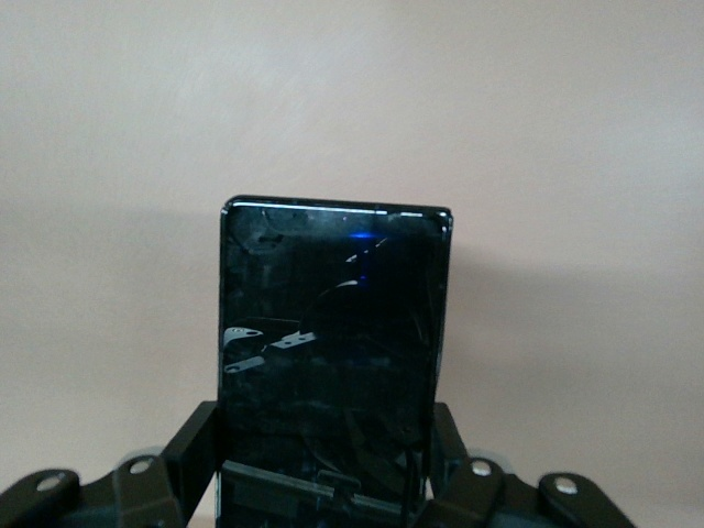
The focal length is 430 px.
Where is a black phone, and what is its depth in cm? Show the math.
Pixel: (333, 286)
Edge pixels: (219, 361), (439, 365)
Size in the image = √((439 - 219)² + (365 - 361)²) = 220 px
Physical size ≈ 7.0 cm
Distance from the camera = focal length × physical size / size in the image = 430 × 7.0 / 220 = 13.7 cm
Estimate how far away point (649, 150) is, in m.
0.24
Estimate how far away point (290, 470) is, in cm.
13.7
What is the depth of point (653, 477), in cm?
27.8
